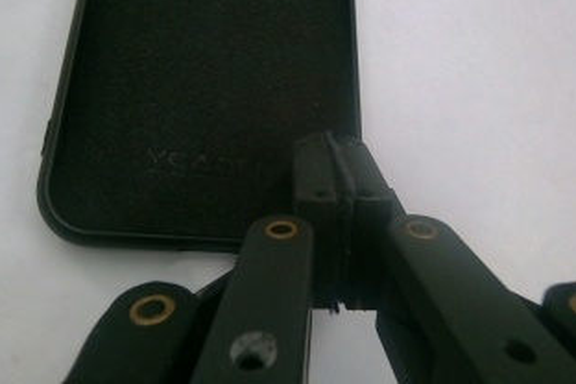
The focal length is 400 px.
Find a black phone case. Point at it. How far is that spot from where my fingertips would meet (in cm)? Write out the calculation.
Where the fingertips would meet: pixel (320, 169), depth ≈ 11.2 cm
Black phone case: pixel (209, 72), depth ≈ 10.1 cm
Ahead = object depth − fingertip depth = 10.1 − 11.2 = -1.1 cm
Right of the fingertips ≈ -2.9 cm
Down from the fingertips ≈ -2.5 cm
Total distance = √(ahead² + right² + down²) = √((-1.1)² + (-2.9)² + (-2.5)²) = 4.0 cm
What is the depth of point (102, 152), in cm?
8.7
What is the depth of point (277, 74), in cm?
10.8
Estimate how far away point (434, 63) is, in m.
0.148
